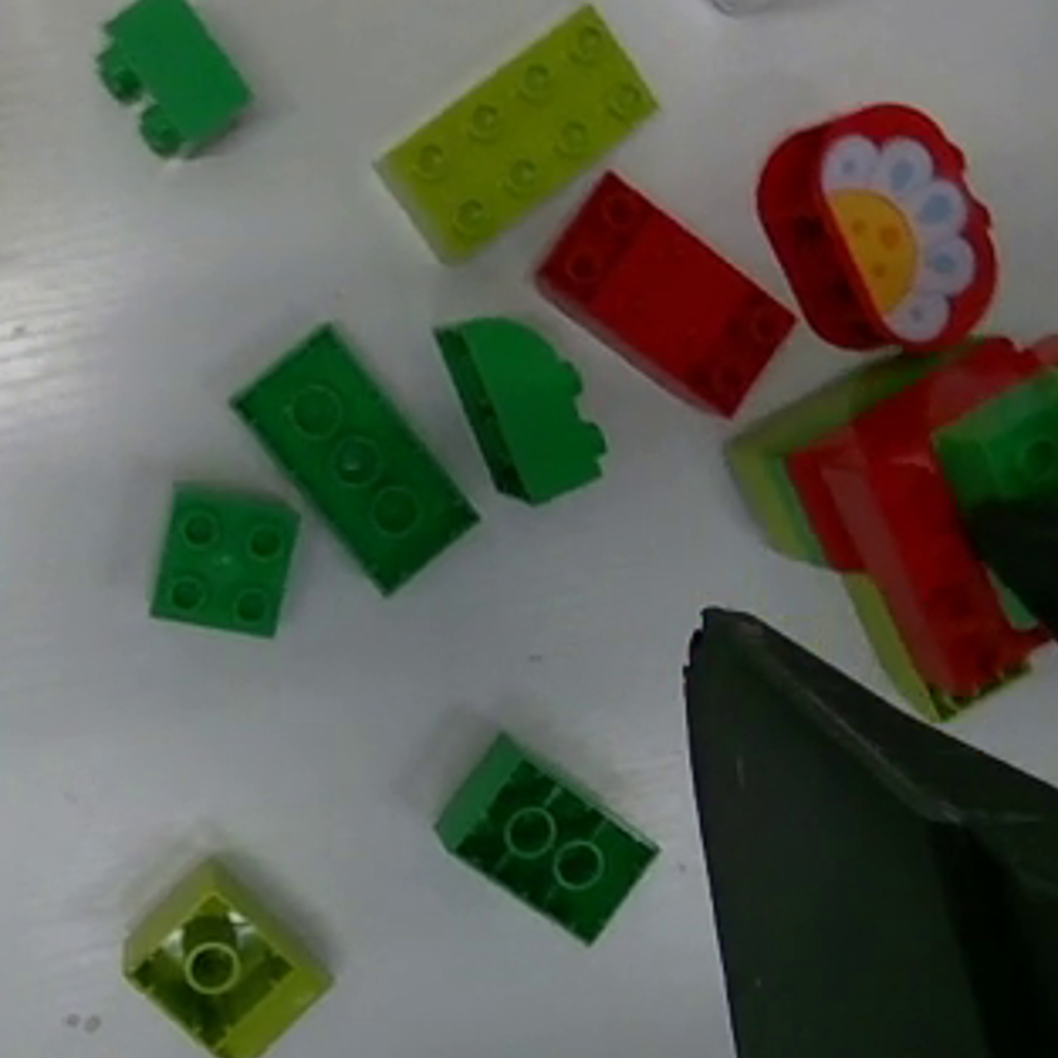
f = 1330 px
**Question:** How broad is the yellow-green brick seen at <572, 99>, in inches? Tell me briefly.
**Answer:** Something like 1.2 inches.

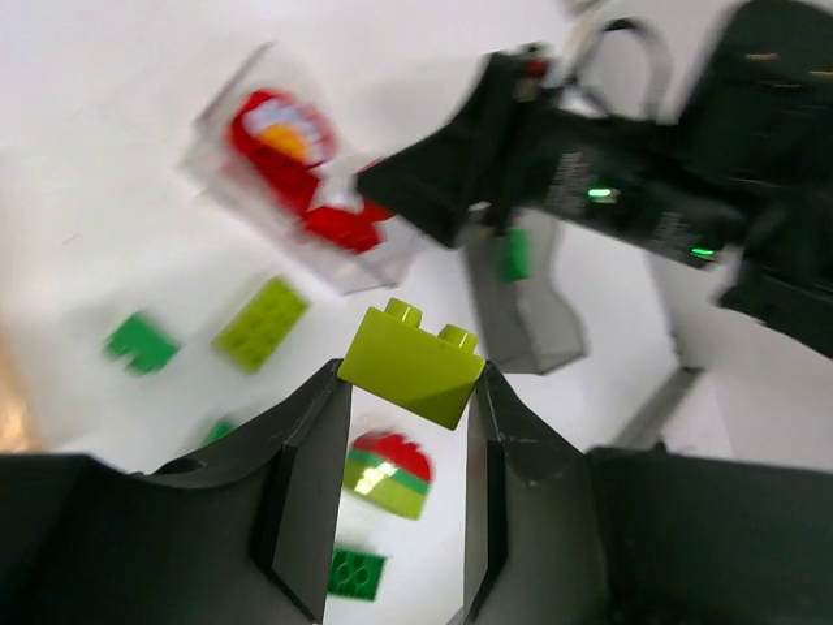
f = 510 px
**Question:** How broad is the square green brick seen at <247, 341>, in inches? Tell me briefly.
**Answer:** Something like 1.3 inches.

